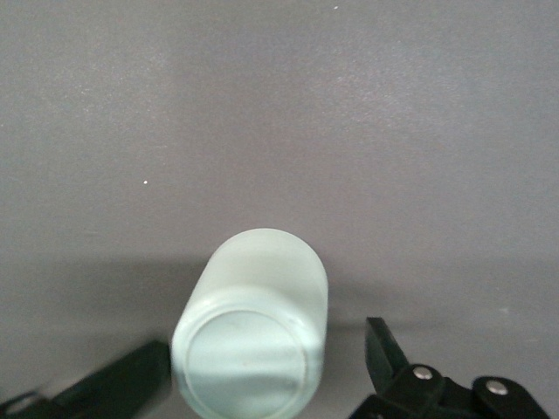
depth gap the surface at (71, 326) vs the surface at (237, 258) = 54 mm
the surface at (300, 65) camera range = 190 mm
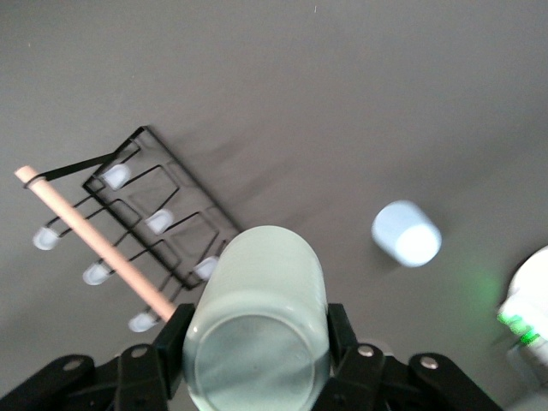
depth gap the surface at (478, 239) vs the surface at (378, 357) = 416 mm
the surface at (265, 389) camera range = 124 mm
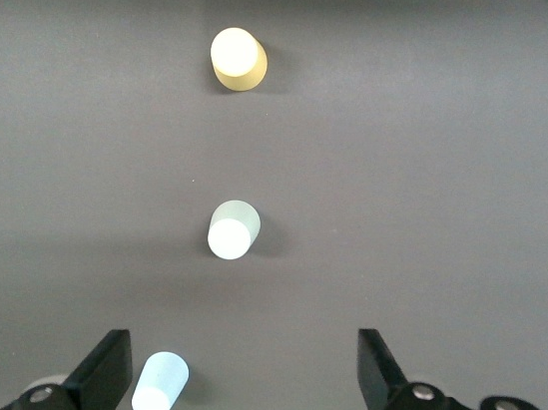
the surface at (38, 97) camera range = 556 mm
